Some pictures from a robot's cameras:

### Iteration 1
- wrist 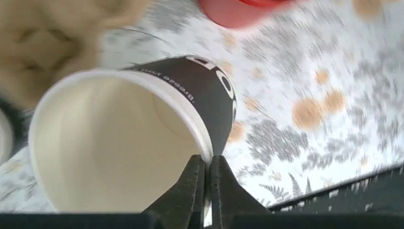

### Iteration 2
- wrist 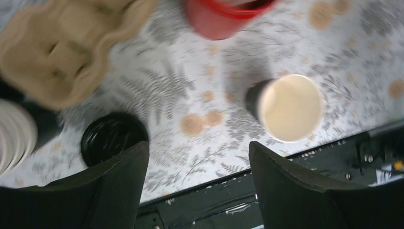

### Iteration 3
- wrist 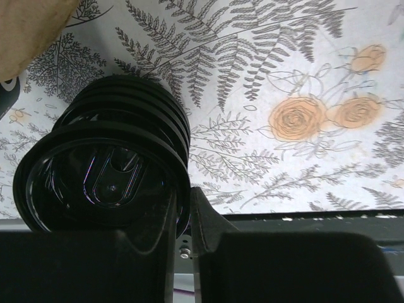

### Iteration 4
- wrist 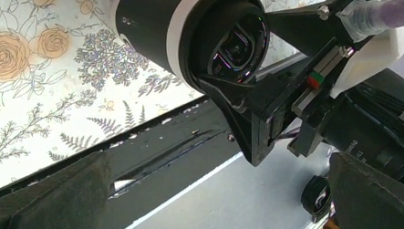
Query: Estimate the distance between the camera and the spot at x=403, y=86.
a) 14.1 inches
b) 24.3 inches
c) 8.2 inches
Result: c
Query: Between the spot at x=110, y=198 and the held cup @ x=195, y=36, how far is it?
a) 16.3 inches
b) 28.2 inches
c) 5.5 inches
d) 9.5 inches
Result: d
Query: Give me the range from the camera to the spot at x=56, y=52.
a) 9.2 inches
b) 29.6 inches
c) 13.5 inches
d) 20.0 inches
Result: c
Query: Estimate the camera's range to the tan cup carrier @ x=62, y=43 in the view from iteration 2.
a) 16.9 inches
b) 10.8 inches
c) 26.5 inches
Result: b
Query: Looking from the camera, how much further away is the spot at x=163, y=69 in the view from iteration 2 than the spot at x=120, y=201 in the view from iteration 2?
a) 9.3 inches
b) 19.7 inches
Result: a
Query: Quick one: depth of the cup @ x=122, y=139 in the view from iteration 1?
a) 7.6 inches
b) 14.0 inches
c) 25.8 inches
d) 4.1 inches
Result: a
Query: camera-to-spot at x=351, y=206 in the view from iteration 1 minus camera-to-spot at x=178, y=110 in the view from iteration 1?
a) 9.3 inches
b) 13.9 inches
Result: b
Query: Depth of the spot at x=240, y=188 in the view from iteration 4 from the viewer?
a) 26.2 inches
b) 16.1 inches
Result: a
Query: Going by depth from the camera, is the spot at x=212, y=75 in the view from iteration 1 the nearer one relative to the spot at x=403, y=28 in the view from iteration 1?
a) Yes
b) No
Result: a
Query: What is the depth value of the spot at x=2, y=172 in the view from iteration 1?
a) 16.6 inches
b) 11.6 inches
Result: a
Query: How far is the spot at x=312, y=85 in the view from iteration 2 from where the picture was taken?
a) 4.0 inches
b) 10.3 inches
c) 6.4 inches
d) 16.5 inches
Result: b
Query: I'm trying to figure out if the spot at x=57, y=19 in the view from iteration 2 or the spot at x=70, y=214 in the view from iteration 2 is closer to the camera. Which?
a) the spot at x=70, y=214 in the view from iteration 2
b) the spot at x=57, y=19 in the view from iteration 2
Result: a
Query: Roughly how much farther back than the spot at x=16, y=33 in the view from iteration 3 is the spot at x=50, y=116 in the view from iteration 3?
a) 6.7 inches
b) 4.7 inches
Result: b
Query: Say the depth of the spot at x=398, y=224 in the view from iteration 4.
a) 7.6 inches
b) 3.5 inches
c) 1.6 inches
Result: b
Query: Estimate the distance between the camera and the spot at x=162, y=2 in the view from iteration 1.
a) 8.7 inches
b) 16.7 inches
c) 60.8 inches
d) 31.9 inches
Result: b
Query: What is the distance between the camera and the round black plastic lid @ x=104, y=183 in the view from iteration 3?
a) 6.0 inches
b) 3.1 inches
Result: a
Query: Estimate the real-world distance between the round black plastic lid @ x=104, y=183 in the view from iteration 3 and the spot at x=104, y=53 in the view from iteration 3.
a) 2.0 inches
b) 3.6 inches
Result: b
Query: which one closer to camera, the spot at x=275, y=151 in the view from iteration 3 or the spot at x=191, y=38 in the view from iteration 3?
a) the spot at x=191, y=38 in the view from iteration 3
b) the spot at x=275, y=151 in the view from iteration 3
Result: a
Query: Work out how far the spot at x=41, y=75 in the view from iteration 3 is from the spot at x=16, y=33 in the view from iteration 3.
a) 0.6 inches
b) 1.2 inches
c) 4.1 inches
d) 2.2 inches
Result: c
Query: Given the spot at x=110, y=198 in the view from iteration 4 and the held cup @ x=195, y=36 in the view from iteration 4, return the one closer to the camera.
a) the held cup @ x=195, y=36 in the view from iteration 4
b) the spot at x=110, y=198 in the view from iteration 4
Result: a
